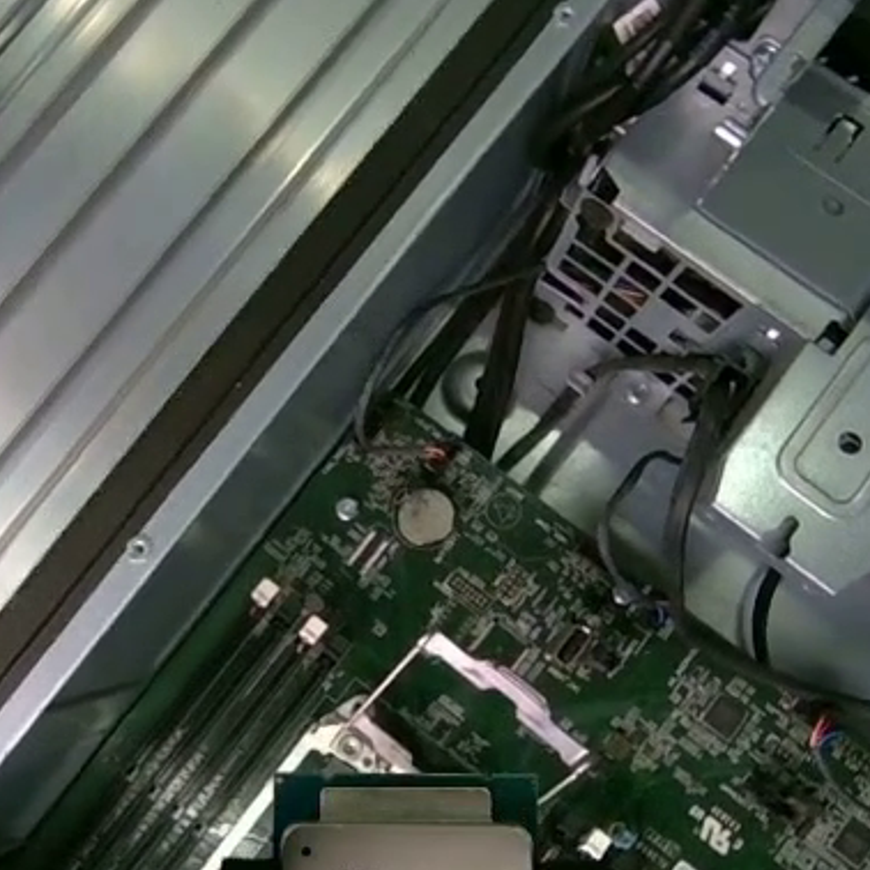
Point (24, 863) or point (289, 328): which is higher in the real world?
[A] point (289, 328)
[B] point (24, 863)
[A] point (289, 328)
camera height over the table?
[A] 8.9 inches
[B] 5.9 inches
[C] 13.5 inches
[C] 13.5 inches
